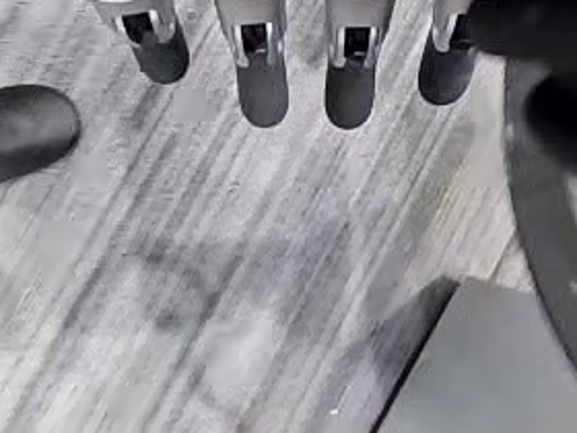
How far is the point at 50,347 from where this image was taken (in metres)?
0.52

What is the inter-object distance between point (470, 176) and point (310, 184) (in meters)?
0.15

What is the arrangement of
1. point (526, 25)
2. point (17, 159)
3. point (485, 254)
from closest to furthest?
point (526, 25), point (17, 159), point (485, 254)

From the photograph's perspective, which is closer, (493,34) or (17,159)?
(493,34)

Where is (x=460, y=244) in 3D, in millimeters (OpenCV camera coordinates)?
(161, 26, 595)

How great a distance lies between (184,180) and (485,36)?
1.509ft

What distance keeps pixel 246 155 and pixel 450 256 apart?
8.44 inches

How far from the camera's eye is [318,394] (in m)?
0.58

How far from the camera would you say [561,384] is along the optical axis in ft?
1.41

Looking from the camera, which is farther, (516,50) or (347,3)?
(347,3)

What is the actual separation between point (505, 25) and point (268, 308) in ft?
1.63

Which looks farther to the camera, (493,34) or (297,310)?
(297,310)

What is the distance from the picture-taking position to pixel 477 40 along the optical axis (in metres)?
0.08

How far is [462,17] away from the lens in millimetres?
137

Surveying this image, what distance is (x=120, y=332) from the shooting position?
532 millimetres

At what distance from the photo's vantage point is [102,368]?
534mm

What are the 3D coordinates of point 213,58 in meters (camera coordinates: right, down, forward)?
(-0.059, -0.126, 0.510)

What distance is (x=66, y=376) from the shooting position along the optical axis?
20.86 inches

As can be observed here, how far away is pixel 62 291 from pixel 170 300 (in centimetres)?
8.2

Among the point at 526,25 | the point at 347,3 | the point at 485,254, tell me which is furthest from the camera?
the point at 485,254

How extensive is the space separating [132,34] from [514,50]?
0.371 ft

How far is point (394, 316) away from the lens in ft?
1.94

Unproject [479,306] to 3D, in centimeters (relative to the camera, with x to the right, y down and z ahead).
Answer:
(16.2, 7.6, 54.3)
